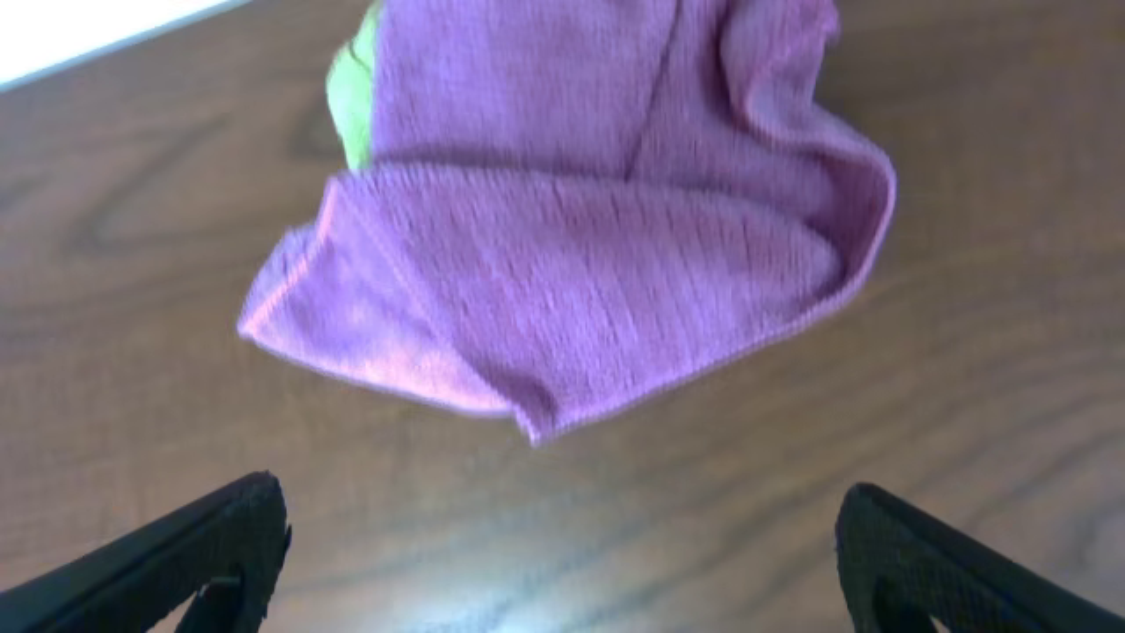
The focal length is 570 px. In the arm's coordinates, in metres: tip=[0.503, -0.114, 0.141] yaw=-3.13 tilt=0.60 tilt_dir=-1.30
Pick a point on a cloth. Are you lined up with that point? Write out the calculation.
Cloth: at (610, 217)
Spot straight below the gripper: (618, 449)
Gap right in the image ≈ 0.003 m
Gap up in the image ≈ 0.078 m
Image right, in the arm's axes = (cos(yaw), sin(yaw)) = (cos(-3.13), sin(-3.13)) = (-1.000, -0.012)
Image up, in the arm's axes = (-sin(yaw), cos(yaw)) = (0.012, -1.000)
Move = gap right × image right + gap up × image up = 0.003 × (-1.000, -0.012) + 0.078 × (0.012, -1.000) = (-0.002, -0.078) m
New position = tip + move = (0.503, -0.114) + (-0.002, -0.078) = (0.501, -0.192) m
Distance to move = √((-0.002)² + (-0.078)²) = 0.078 m
Lined up (within 0.02 m)? 0.078 ≥ 0.02, so no
